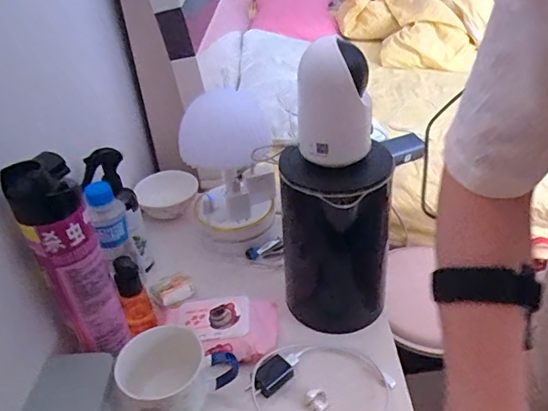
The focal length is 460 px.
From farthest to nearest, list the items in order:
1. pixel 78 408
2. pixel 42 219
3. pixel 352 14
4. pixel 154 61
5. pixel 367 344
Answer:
1. pixel 352 14
2. pixel 154 61
3. pixel 367 344
4. pixel 78 408
5. pixel 42 219

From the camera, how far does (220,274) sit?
688 millimetres

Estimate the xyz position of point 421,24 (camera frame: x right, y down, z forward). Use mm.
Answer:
(497, -611, 1537)

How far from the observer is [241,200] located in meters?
0.744

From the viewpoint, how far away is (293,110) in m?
1.081

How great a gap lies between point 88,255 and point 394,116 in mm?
916

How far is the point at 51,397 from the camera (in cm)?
50.3

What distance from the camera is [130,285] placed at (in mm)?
581

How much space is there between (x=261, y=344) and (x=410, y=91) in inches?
40.35

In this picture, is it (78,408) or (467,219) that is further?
(78,408)

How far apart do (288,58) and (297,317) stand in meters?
0.924

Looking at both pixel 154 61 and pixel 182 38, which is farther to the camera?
pixel 154 61

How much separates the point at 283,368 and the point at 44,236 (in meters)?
0.303

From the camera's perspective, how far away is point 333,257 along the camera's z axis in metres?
0.615

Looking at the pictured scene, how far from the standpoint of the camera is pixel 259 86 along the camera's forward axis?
1.124 metres

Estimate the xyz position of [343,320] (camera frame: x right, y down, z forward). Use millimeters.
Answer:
(93, 154, 610)

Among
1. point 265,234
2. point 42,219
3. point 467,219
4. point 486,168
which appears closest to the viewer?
point 486,168

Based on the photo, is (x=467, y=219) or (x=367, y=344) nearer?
(x=467, y=219)

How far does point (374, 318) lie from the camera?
60.4cm

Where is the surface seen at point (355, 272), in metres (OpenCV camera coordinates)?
(0.110, 0.091, 0.614)

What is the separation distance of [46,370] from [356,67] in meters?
0.463

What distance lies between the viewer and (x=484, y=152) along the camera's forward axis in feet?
0.972

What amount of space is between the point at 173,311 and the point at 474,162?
0.444 meters
